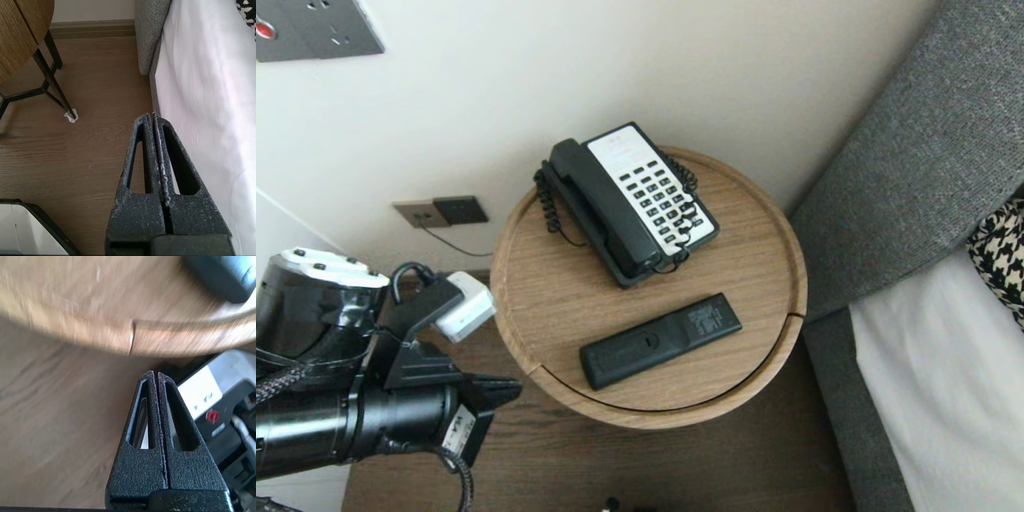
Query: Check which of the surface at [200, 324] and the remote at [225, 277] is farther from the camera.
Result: The surface at [200, 324]
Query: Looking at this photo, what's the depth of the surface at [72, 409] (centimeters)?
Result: 76.0 centimeters
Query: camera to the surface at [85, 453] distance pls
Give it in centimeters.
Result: 81.3 centimeters
